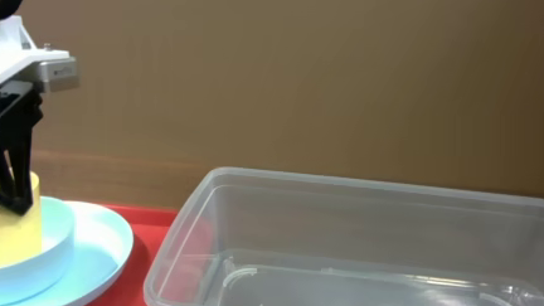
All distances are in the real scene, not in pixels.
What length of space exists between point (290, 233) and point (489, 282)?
0.195 m

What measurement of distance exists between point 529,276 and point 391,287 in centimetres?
12.4

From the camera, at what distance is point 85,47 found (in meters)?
0.586

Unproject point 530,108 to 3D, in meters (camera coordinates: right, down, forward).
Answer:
(0.362, -0.062, 0.566)

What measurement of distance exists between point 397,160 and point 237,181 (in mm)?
335

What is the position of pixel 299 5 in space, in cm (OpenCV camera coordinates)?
(3.5, -19.0, 54.2)

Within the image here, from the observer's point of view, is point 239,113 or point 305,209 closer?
point 305,209

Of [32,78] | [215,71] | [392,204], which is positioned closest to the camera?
[32,78]

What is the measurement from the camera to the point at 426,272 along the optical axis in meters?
0.381

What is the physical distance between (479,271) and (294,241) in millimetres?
177

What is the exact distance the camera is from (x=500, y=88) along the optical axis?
1.834 ft

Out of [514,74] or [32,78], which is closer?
[32,78]

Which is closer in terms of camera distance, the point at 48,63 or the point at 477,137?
the point at 48,63

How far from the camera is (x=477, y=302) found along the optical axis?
35.8 centimetres

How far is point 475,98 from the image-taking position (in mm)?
567

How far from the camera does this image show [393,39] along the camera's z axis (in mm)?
547

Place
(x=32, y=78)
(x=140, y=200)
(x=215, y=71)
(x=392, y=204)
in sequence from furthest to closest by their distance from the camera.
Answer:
(x=215, y=71)
(x=140, y=200)
(x=392, y=204)
(x=32, y=78)

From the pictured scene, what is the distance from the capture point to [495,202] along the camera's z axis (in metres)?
0.343

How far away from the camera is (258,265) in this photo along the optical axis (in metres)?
0.393

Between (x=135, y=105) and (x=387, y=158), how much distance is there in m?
0.382

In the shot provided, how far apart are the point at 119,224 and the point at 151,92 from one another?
0.801ft

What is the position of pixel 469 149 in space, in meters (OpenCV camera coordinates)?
(0.290, -0.005, 0.596)

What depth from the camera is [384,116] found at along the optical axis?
58.7 cm
